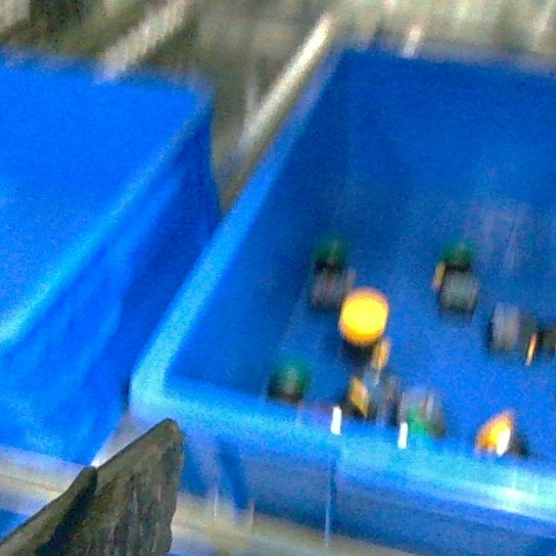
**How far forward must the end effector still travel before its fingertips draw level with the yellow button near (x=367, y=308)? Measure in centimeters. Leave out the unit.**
34.3

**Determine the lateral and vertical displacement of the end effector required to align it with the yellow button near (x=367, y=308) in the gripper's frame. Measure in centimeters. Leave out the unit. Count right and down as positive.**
(0.5, 16.2)

